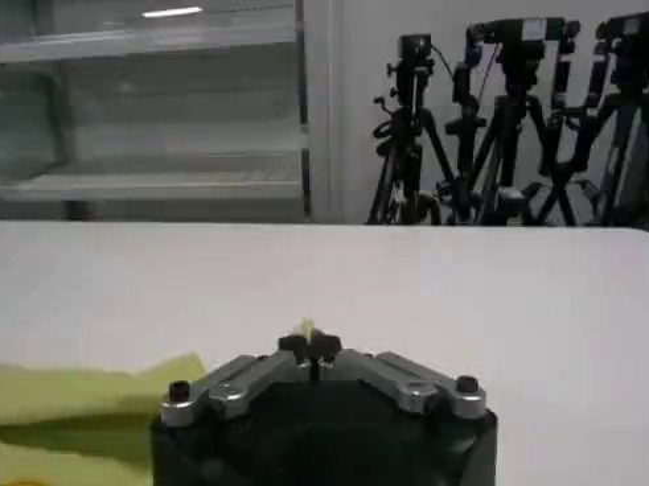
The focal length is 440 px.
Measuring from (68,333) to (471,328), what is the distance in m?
0.37

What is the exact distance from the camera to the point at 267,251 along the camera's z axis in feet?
1.82

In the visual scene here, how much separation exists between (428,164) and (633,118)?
1.771ft

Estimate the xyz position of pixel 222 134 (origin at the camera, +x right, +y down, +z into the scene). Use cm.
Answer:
(-33.6, -35.6, 142.2)

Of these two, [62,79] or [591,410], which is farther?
[62,79]

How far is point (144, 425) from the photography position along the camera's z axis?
282 millimetres

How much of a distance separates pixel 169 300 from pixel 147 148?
117.8cm

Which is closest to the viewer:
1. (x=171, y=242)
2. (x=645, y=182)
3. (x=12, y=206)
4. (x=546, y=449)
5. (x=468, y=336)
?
(x=546, y=449)

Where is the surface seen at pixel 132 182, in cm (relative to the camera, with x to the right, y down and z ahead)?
(-52.7, -16.5, 117.2)

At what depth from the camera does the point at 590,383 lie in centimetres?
32.1

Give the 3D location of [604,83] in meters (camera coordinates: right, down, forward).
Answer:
(0.762, -0.434, 1.241)

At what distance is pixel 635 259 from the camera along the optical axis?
506 millimetres

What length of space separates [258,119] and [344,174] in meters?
0.36

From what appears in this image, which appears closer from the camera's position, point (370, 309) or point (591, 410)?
point (591, 410)

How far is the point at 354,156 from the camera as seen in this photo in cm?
155.0

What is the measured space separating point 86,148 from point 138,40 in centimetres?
64.6

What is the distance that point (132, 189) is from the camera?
1.14 meters

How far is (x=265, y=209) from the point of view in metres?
1.46

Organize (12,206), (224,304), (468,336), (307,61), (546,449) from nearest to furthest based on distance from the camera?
1. (546,449)
2. (468,336)
3. (224,304)
4. (307,61)
5. (12,206)

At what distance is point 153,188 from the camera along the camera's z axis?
112.9cm

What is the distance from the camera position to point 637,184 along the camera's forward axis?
1.14m

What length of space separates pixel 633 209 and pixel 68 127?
1.73 m

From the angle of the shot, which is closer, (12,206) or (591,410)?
(591,410)
